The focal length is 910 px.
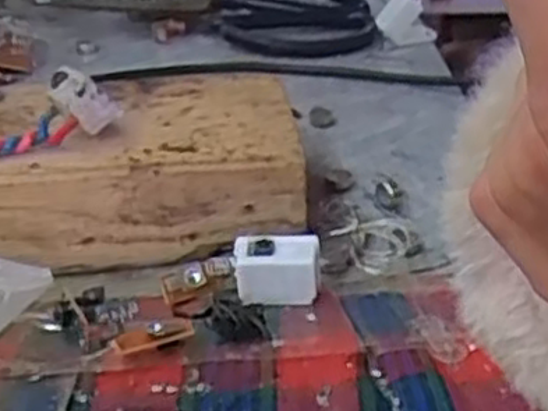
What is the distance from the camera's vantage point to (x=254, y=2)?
55.6 centimetres

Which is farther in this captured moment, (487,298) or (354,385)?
(354,385)

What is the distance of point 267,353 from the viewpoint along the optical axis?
26.9 cm

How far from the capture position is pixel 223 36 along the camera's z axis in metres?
0.519

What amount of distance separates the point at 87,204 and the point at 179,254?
0.118 ft

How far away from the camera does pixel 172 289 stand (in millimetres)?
292

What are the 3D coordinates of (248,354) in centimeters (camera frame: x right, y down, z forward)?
(-0.7, 4.3, 26.9)

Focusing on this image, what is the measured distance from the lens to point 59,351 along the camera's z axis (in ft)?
0.892

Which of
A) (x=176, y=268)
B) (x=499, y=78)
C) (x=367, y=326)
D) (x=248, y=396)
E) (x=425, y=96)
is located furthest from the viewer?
(x=425, y=96)

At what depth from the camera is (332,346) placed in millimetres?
271

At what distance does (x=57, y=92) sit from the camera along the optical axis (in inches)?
12.18

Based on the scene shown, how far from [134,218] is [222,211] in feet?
0.096

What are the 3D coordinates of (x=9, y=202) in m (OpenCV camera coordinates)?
(-0.085, -0.001, 0.297)

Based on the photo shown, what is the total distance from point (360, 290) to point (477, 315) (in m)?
0.082

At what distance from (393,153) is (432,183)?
32mm

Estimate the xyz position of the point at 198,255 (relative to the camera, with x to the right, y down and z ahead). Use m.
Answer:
(-0.026, 0.017, 0.318)

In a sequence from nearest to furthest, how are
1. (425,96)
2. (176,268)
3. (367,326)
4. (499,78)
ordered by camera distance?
(499,78) → (367,326) → (176,268) → (425,96)

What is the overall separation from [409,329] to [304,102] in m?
0.194

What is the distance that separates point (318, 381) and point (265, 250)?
4.8cm

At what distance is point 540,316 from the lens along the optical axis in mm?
211

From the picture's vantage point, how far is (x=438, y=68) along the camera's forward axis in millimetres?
518

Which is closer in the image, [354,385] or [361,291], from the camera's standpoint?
[354,385]
